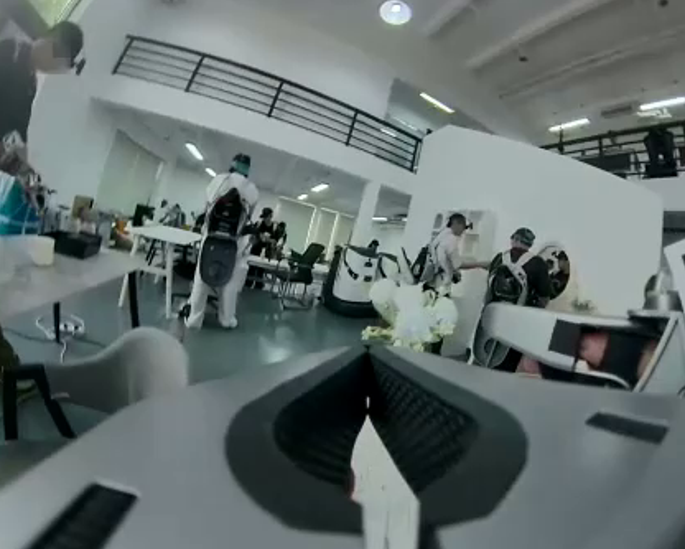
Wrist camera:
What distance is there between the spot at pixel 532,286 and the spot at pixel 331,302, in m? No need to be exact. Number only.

2.9

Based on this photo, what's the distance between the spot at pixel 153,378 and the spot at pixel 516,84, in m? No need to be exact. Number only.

8.2

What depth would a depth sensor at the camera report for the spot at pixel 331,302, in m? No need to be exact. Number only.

4.0

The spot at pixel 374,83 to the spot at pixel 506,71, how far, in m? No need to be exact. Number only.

3.7

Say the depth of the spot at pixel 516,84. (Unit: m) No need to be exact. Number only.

4.4

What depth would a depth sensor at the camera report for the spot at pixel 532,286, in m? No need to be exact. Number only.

1.7

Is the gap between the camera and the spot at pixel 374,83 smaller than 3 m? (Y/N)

N.

